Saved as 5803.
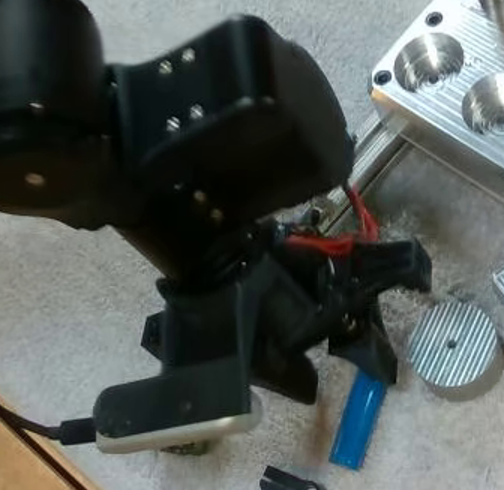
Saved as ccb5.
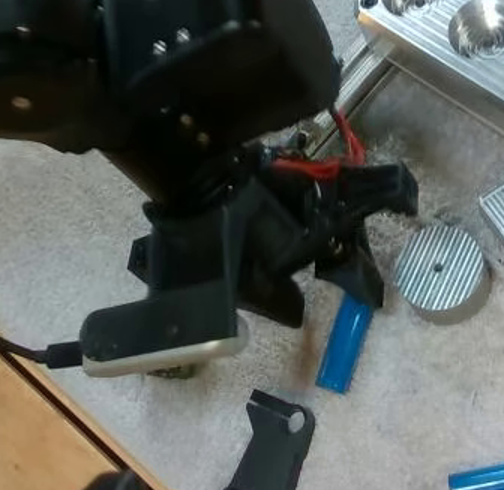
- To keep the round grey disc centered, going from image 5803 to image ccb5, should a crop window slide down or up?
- up
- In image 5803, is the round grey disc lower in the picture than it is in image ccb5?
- yes
